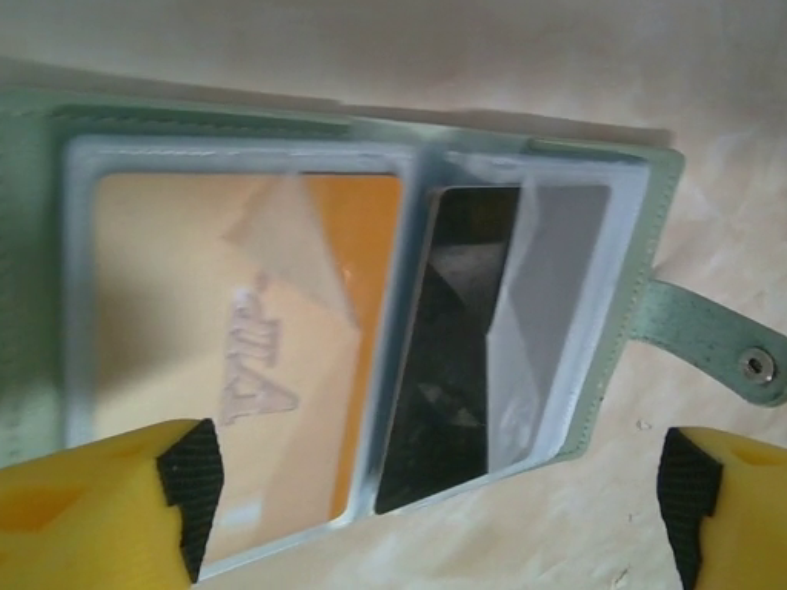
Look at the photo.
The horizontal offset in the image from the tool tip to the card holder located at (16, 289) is 6.8 cm left.
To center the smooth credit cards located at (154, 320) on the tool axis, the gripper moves 4.8 cm left and 1.4 cm up.
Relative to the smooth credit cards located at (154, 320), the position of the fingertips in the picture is lower.
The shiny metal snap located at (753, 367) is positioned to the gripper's right.
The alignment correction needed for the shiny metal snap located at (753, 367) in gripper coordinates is 8.9 cm right and 3.7 cm down.
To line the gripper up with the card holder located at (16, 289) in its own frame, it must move 2.2 cm up.
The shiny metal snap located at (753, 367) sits 17.0 cm from the camera.
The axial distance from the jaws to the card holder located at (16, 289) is 1.2 cm.
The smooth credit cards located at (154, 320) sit 10.1 cm from the camera.
